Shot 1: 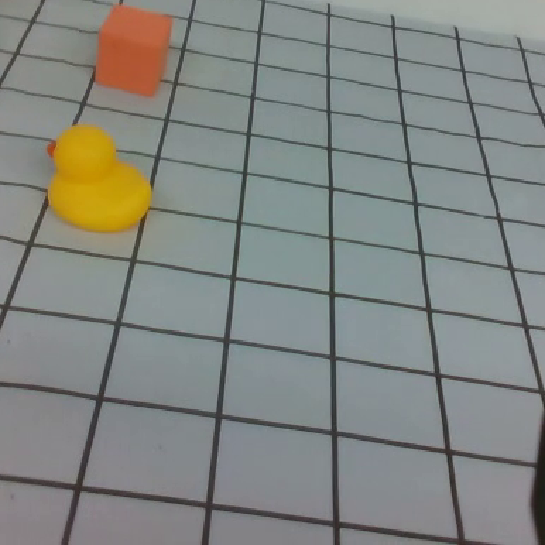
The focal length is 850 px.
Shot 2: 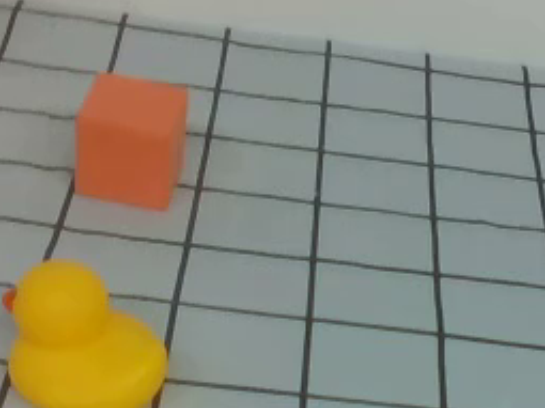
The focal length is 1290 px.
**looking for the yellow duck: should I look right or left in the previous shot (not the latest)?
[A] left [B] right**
A

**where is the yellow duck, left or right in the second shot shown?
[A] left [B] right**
A

